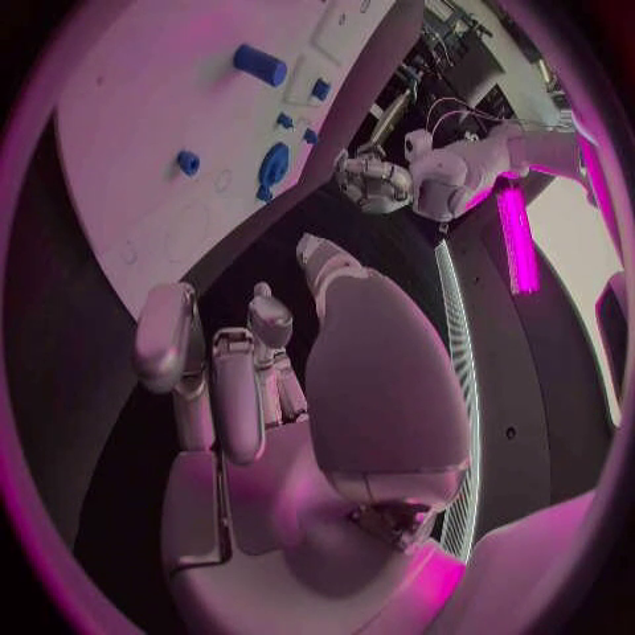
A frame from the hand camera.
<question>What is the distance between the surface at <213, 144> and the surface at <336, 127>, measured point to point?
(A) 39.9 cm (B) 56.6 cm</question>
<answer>A</answer>
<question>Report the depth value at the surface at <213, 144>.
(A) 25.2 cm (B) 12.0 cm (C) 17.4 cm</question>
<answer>B</answer>
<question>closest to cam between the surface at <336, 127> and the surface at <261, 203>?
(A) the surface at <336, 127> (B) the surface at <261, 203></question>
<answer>B</answer>
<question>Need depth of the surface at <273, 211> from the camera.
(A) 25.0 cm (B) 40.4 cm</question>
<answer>B</answer>
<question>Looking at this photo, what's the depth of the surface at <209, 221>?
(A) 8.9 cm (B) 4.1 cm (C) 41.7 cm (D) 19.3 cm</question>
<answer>D</answer>
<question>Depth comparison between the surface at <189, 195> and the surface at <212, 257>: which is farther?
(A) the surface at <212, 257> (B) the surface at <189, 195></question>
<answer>A</answer>
